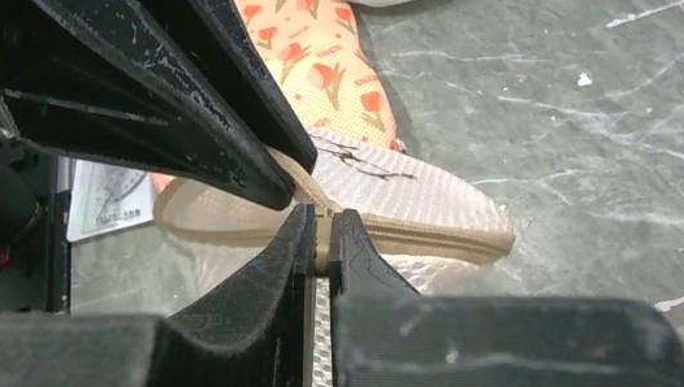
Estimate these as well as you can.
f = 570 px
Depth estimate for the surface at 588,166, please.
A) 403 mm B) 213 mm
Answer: A
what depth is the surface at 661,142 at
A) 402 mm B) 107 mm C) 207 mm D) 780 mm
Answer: A
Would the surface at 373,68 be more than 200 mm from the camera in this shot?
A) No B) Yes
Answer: B
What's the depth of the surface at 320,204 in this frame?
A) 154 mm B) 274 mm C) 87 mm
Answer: A
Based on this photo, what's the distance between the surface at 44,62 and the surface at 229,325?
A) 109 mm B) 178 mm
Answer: A
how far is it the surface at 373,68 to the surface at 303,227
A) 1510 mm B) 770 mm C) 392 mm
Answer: C
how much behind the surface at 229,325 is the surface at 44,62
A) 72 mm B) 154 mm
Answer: A
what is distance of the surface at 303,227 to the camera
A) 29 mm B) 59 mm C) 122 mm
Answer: C
